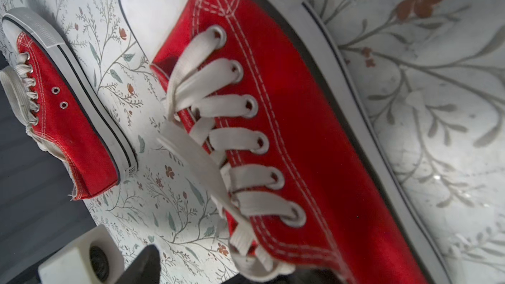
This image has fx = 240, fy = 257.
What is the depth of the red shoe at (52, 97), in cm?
28.5
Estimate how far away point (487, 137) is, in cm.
9.5
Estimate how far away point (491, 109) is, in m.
0.092
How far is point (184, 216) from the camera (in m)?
0.283
